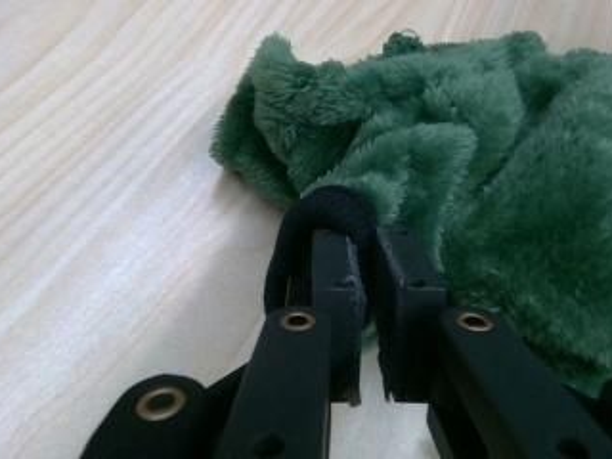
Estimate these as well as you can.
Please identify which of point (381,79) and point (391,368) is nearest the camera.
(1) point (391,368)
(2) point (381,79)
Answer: (1)
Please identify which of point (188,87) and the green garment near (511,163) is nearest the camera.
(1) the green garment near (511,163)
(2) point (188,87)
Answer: (1)
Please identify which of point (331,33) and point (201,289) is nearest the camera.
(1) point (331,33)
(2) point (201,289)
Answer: (2)
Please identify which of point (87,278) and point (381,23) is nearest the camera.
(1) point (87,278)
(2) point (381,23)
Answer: (1)
